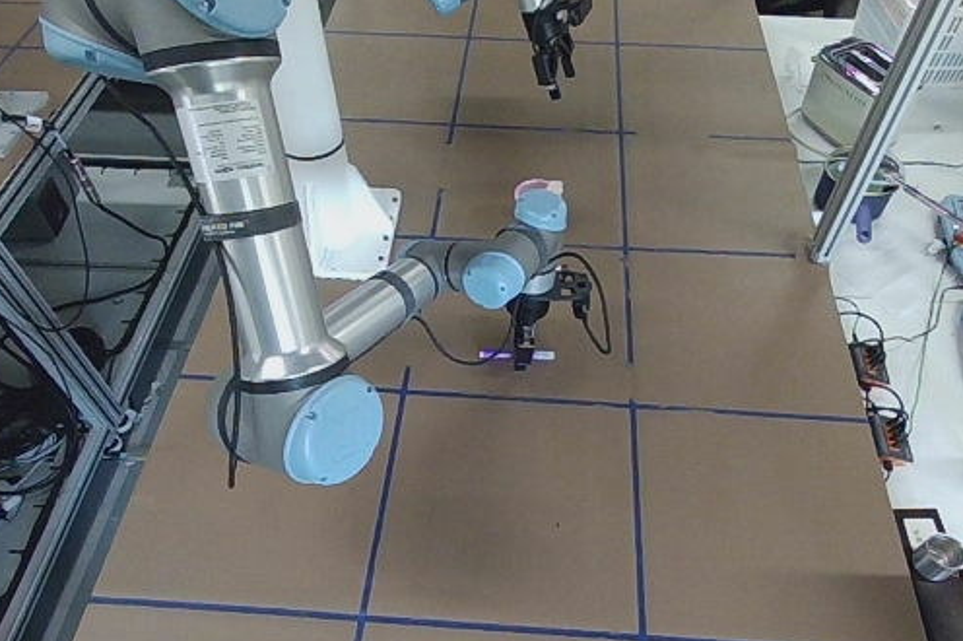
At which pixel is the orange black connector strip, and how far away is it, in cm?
(892, 430), 127.9 cm
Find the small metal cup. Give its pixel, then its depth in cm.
(938, 558), 108.7 cm
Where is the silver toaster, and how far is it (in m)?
(847, 76), 1.753 m
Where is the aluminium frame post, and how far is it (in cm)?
(940, 8), 102.8 cm
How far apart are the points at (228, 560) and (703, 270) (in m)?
1.026
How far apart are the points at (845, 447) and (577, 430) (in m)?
0.442
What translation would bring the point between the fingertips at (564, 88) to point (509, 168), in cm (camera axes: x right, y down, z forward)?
-11.4, 13.5, 10.0
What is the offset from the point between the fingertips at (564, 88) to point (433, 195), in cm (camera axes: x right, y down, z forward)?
-28.0, 21.6, 3.5
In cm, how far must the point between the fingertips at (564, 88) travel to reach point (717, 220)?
43.0
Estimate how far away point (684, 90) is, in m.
1.800
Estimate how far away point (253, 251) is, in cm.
66.1
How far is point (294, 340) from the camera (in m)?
0.699
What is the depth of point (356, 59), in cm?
187.5
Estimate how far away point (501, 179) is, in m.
1.592
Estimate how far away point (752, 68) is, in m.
1.865
